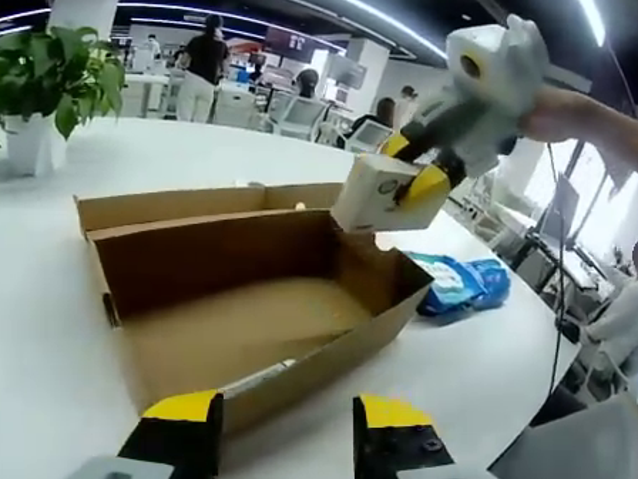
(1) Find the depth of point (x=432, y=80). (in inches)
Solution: 186.0
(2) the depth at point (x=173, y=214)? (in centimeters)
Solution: 37.0
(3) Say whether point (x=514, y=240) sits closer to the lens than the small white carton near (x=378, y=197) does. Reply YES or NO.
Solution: NO
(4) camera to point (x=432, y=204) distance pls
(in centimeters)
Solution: 25.7
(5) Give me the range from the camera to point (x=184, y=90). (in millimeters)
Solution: 2296
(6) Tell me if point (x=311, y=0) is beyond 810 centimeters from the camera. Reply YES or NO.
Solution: NO
